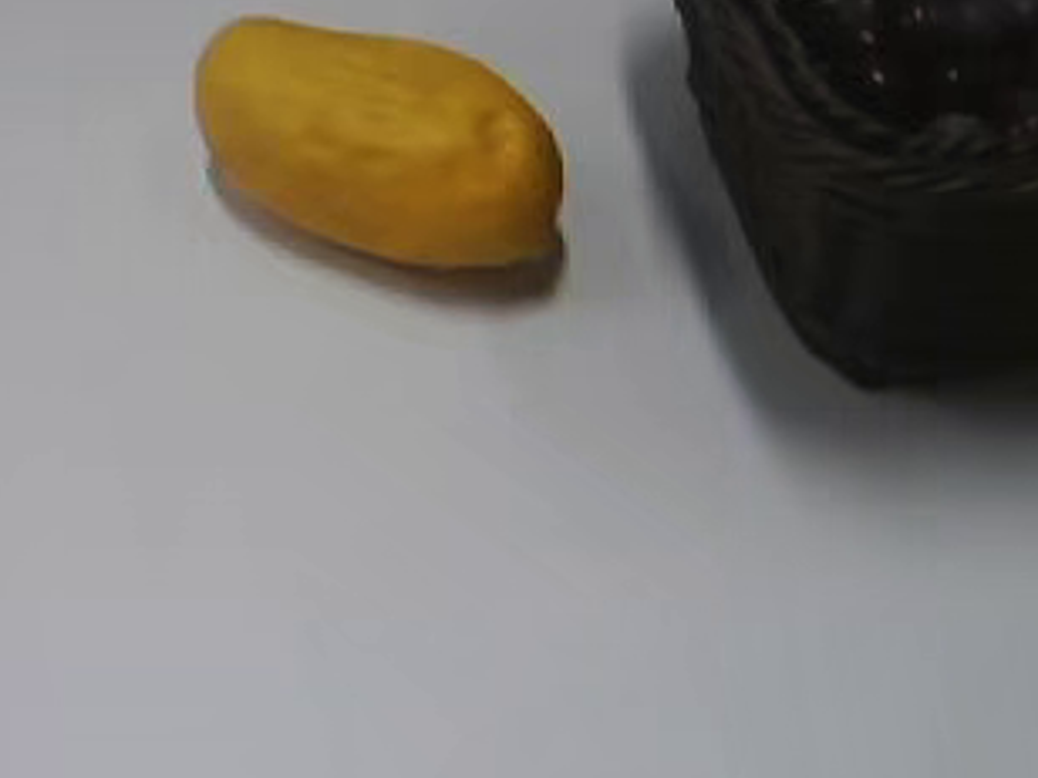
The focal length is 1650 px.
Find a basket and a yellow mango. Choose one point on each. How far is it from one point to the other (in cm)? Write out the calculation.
Basket: pixel (992, 291), depth ≈ 41.3 cm
Yellow mango: pixel (375, 146), depth ≈ 46.1 cm
Offset in the image plane ≈ 15.7 cm
Depth offset = 46.1 - 41.3 = 4.8 cm
Distance = √(offset in the image plane² + depth offset²) = √(15.7² + 4.8²) = 16.4 cm
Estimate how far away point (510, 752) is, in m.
0.391
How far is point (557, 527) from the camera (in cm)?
43.2
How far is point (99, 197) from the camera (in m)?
0.520
